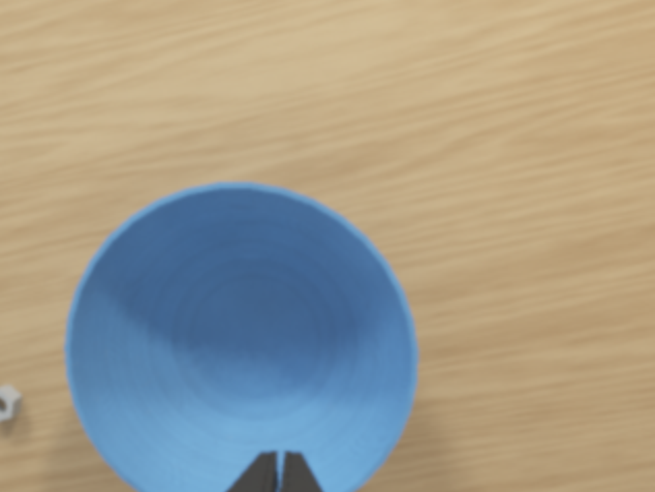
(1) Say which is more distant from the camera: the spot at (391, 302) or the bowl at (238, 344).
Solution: The bowl at (238, 344)
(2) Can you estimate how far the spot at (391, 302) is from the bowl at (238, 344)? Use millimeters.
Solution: About 104 millimeters
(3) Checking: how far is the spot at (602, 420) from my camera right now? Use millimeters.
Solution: About 315 millimeters
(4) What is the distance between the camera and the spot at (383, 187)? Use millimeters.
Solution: About 312 millimeters
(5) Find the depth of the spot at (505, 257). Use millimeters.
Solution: About 312 millimeters
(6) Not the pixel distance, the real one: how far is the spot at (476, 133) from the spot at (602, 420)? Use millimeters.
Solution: About 192 millimeters
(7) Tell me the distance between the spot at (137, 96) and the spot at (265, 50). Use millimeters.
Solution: About 80 millimeters
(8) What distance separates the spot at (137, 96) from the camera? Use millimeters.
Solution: About 311 millimeters
